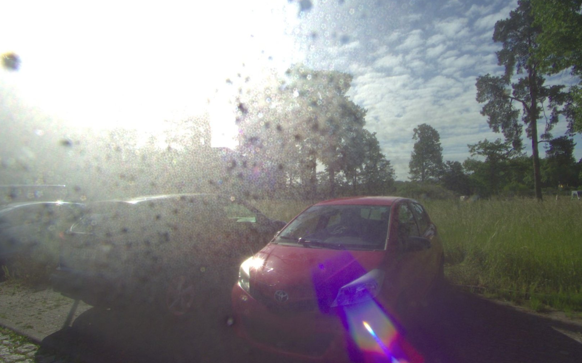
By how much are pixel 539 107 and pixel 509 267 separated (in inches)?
1657

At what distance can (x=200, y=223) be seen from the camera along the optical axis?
17.8 ft

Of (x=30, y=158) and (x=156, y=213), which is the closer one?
(x=156, y=213)

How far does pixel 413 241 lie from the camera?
3681 millimetres

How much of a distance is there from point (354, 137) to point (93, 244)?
47088 millimetres

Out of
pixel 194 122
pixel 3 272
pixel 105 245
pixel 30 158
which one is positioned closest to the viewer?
pixel 105 245

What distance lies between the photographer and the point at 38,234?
857 cm

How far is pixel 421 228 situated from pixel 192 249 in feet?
9.56

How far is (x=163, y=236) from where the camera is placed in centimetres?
415

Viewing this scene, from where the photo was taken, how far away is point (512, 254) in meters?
5.77

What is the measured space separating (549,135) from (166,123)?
202ft

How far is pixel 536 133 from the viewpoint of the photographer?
36938mm

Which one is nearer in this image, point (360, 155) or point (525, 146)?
point (525, 146)

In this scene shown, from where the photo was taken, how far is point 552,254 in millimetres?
5704

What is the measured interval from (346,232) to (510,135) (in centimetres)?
4249

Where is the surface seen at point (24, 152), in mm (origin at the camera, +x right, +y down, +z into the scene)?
(-32752, -3487, 42516)

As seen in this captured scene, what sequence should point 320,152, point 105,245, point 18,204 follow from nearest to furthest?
point 105,245
point 18,204
point 320,152

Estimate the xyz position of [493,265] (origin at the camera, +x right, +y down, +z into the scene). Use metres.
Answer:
(3.32, 1.34, 5.79)

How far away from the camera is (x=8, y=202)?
348 inches

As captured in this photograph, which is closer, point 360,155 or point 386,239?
point 386,239

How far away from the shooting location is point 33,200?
10.6 m

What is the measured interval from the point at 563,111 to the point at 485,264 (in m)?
40.6

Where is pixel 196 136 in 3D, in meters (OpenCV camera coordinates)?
(-18.70, -8.49, 69.25)
